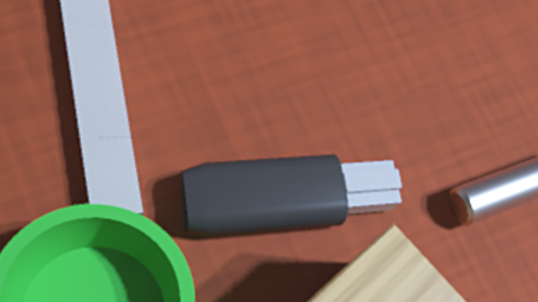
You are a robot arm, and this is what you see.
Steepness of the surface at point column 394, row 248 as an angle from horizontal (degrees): 0°
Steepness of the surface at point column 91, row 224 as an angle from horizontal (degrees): 83°
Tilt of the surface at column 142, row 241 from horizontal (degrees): 82°
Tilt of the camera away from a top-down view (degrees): 25°
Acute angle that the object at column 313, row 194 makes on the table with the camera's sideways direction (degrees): 8°
